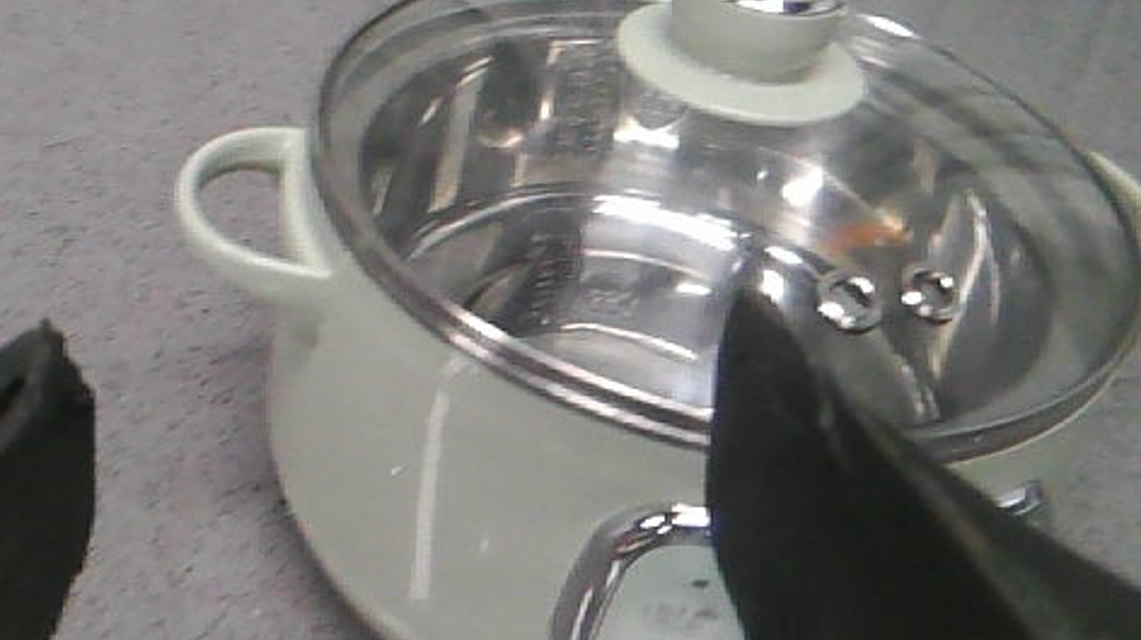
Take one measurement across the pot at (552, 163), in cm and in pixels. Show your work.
Actual size ≈ 26.1 cm
Opposite edges: (335, 583), (930, 49)
Size in the image = √((930 - 335)² + (583 - 49)²) = 799 px
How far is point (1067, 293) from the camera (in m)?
0.321
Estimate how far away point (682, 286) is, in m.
0.447
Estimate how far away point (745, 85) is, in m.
0.322
